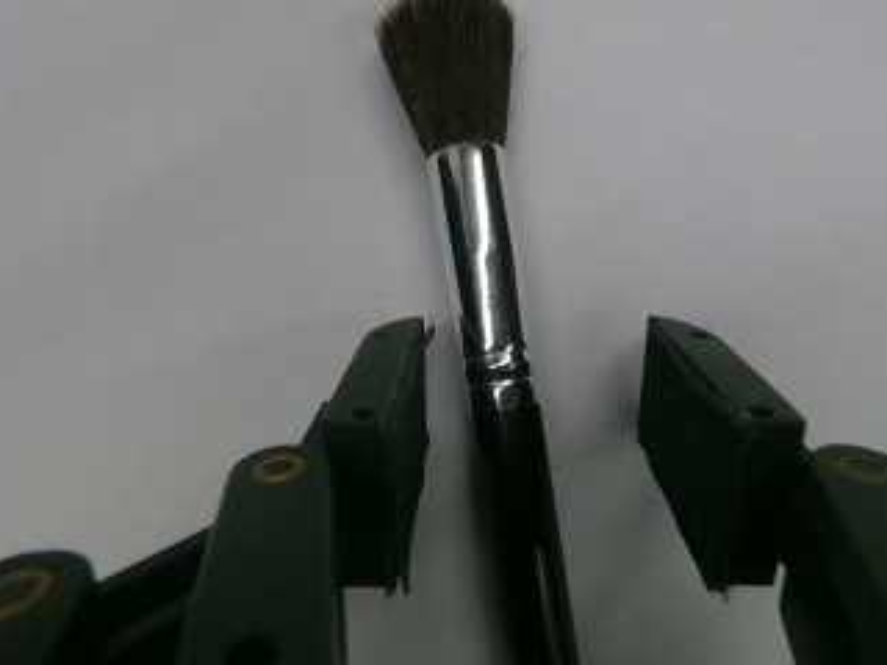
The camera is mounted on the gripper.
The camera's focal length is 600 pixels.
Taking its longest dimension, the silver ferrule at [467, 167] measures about 0.046 m.
